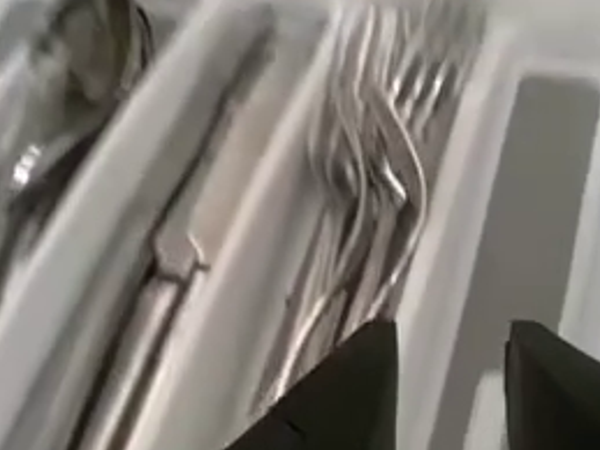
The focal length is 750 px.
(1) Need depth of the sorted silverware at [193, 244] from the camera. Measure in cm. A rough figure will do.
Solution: ~26cm
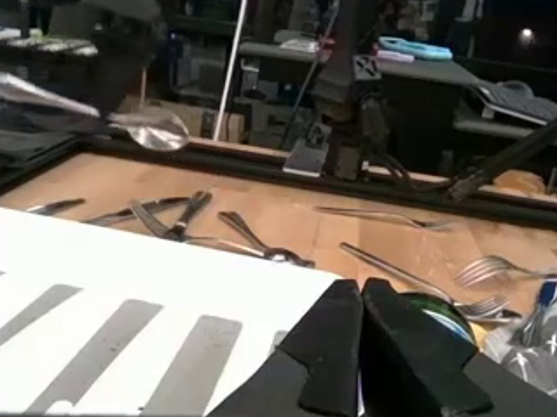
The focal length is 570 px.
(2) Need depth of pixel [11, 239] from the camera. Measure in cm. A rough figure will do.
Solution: ~46cm
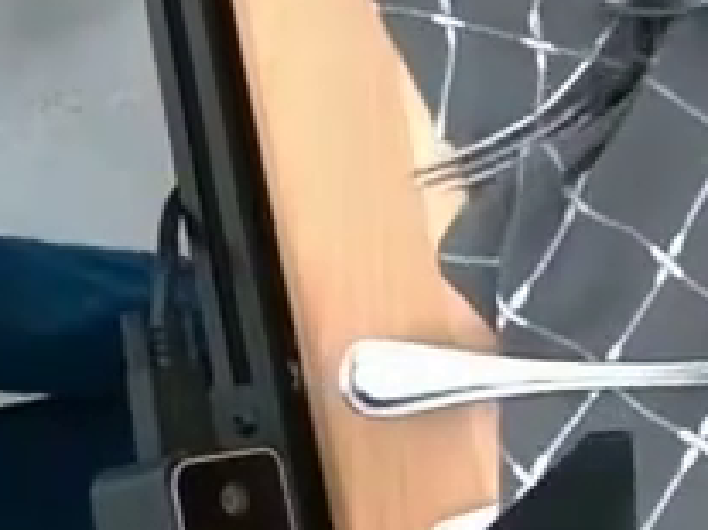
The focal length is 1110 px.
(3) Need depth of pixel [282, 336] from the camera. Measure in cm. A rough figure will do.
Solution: ~34cm
